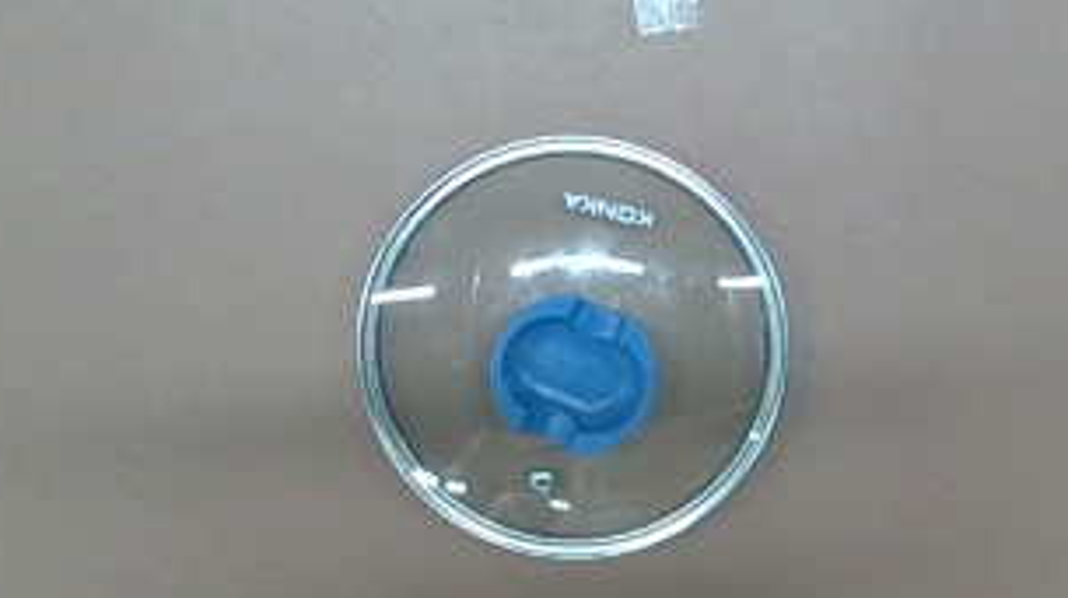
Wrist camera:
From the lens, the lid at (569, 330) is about 50.0 centimeters away.
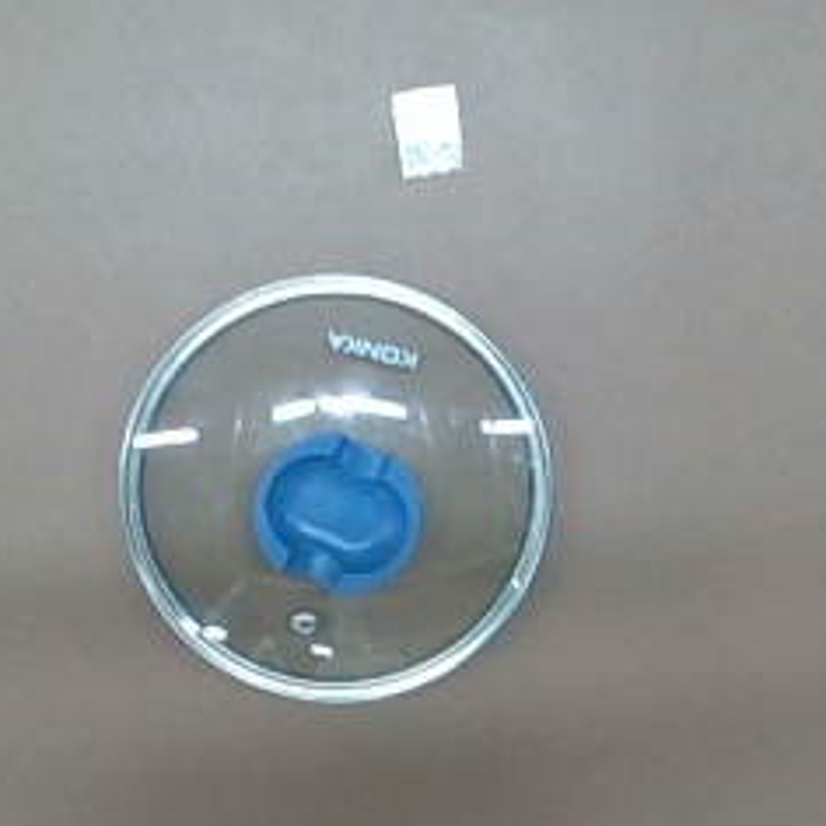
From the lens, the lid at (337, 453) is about 49.8 centimeters away.
